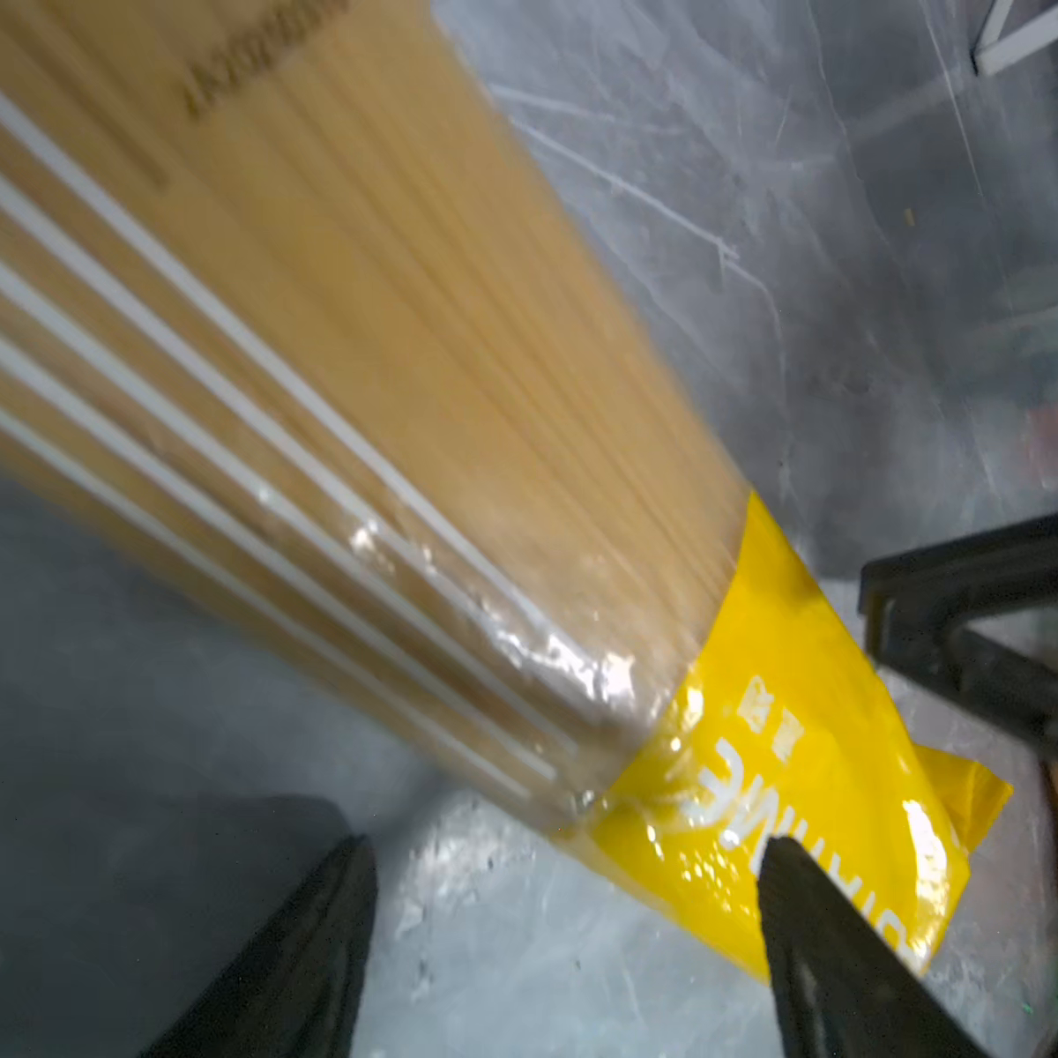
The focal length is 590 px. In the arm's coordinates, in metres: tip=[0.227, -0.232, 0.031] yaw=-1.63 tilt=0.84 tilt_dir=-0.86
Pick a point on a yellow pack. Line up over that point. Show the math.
Yellow pack: pixel (779, 747)
Going straight down, the gripper lands at: (487, 828)
Offset right in the picture: about 0.053 m
Offset up in the picture: about 0.011 m
Picture right, in the arm's axes = (cos(yaw), sin(yaw)) = (cos(-1.63), sin(-1.63)) = (-0.059, -0.998)
Picture up, in the arm's axes = (-sin(yaw), cos(yaw)) = (0.998, -0.059)
Move = offset right * picture right + offset up * picture up = 0.053 * (-0.059, -0.998) + 0.011 * (0.998, -0.059) = (0.008, -0.054) m
Goal = tip + move = (0.227, -0.232) + (0.008, -0.054) = (0.235, -0.286) m
Length of the move = sqrt(0.008^2 + (-0.054)^2) = 0.055 m
Lined up already (within 0.02 m)? 0.055 >= 0.02, so no
